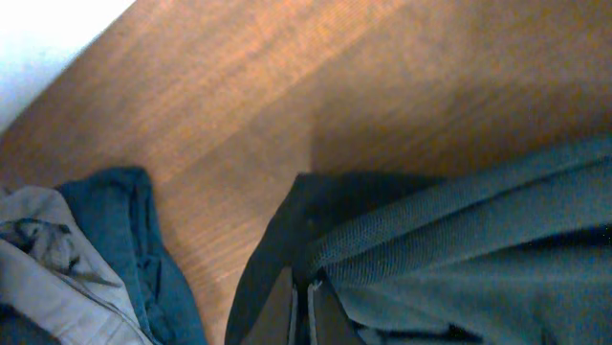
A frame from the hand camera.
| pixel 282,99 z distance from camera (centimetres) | 25 |
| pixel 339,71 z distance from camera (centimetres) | 24 |
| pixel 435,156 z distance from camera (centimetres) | 23 |
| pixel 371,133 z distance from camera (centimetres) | 24 |
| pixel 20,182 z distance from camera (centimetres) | 32 |
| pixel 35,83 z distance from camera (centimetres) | 29 |
